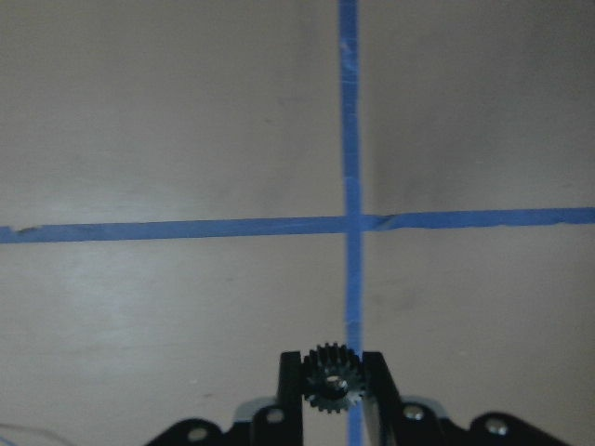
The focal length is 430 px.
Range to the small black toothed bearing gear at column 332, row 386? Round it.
14 cm
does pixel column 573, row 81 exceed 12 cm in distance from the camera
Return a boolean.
True
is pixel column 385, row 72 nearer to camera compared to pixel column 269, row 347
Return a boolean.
True
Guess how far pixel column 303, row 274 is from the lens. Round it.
26 cm
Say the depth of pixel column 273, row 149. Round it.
24 cm
